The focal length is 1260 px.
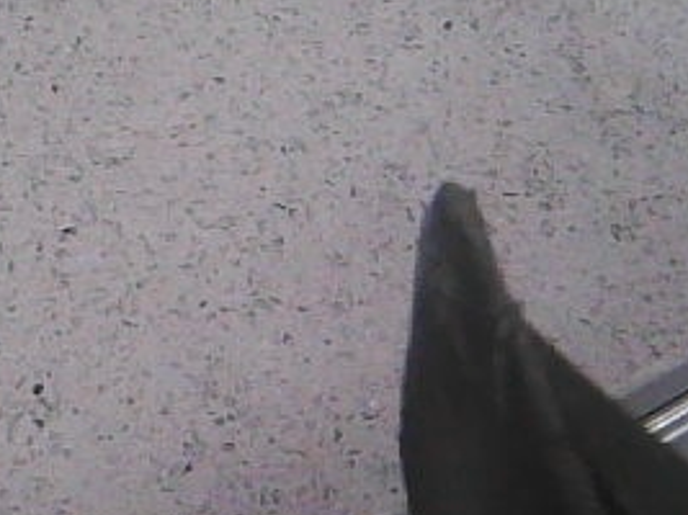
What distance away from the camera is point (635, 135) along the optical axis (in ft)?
1.16

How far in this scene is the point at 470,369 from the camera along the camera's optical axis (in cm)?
11.1

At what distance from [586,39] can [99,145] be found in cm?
14.3

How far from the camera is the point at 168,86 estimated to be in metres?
0.34

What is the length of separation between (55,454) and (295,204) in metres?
0.09

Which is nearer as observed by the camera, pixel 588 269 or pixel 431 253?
pixel 431 253

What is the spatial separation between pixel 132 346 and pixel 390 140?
9.0 centimetres

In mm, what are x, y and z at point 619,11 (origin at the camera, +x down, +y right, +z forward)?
(-72, 80, 373)

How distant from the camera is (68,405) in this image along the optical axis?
0.30 metres

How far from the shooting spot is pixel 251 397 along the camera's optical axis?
308mm

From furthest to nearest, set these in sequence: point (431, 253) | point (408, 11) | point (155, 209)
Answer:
point (408, 11) → point (155, 209) → point (431, 253)

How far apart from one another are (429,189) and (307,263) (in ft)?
0.13

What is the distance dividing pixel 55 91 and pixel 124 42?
0.03 metres

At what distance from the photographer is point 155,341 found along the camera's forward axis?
311mm

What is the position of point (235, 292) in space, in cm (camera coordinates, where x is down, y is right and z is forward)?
(0.9, -2.7, 31.9)

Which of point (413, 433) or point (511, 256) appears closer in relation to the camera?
point (413, 433)

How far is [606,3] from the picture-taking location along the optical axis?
37.3 cm

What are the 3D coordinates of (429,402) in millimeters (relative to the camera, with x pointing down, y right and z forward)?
(13, 8, 124)

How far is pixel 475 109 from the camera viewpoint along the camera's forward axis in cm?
35.1

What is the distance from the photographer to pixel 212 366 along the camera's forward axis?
0.31 m

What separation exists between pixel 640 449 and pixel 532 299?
9.40 inches

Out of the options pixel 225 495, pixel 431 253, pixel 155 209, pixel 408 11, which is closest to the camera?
pixel 431 253

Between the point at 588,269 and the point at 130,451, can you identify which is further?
the point at 588,269
